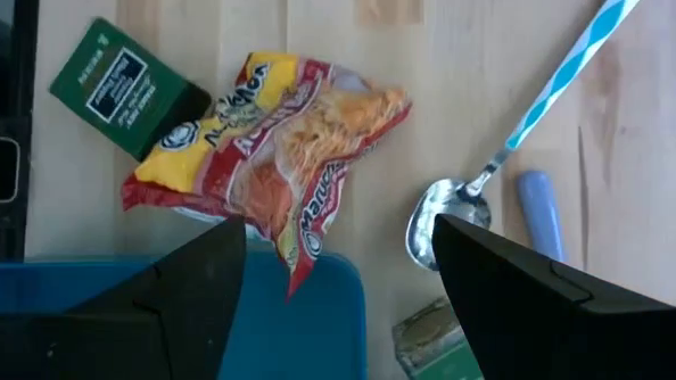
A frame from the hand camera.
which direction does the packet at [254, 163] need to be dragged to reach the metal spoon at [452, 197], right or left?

Right.

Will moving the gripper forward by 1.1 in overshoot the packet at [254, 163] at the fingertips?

No.

